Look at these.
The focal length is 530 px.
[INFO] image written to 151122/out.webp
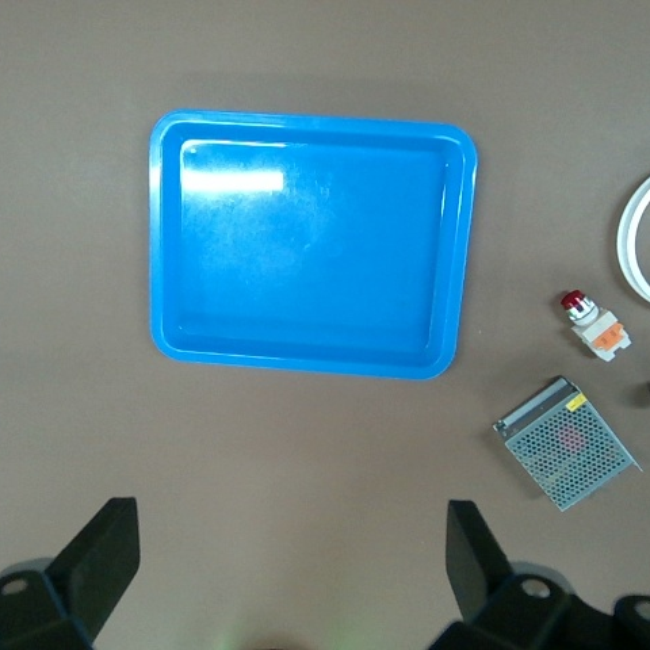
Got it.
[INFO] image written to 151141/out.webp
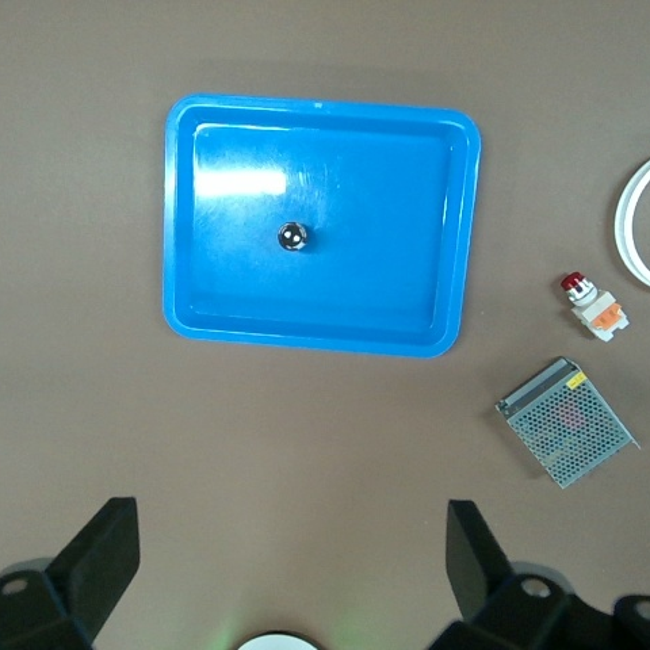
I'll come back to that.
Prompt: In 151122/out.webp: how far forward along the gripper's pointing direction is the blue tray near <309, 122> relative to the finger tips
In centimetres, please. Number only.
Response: 37.6

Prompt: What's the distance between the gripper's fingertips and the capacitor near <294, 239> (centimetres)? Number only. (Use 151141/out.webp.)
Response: 41.7

